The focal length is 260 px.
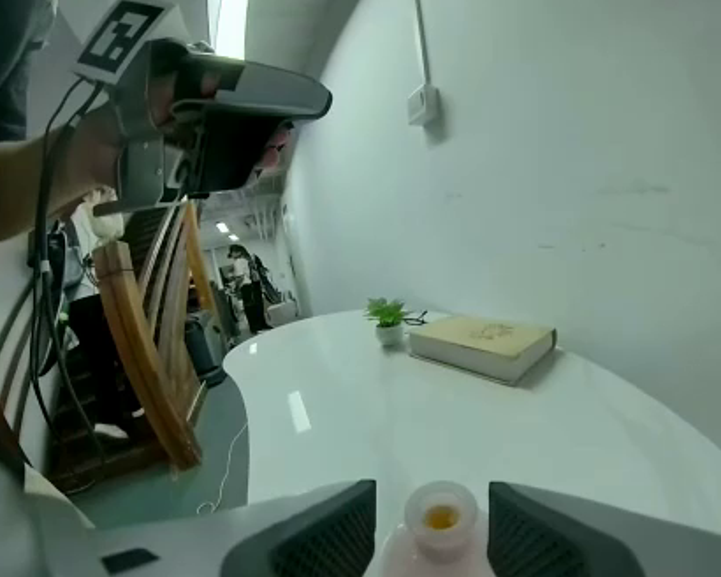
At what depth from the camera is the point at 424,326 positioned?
0.474 m

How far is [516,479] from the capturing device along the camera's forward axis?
15.4 centimetres

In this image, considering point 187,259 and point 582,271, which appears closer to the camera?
point 582,271

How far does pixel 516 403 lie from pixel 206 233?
537.2 centimetres

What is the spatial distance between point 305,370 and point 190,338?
8.936 ft

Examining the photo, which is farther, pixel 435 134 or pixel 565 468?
pixel 435 134

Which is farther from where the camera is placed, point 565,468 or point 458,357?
point 458,357

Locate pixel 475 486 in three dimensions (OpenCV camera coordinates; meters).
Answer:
(0.087, 0.158, 0.161)

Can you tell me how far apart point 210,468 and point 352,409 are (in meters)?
1.507

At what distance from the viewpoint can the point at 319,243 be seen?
2.193 metres

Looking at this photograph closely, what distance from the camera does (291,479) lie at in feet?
0.712

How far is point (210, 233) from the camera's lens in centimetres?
467.5

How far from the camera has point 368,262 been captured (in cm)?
126.3

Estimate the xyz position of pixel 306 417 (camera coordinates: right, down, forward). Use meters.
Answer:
(-0.076, 0.164, 0.326)

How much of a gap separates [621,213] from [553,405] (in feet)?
0.982

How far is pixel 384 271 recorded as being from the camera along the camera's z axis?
1111 mm

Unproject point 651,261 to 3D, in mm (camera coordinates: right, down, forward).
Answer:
(385, -63, 233)

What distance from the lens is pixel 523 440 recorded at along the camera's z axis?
194 mm

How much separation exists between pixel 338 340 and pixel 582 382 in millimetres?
529

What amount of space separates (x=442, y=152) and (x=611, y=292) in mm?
524

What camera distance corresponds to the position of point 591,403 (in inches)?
8.29

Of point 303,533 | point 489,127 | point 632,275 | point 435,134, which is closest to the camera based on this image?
point 303,533

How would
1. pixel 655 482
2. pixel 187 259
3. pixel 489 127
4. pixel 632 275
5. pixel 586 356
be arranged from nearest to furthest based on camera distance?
pixel 655 482 < pixel 632 275 < pixel 586 356 < pixel 489 127 < pixel 187 259
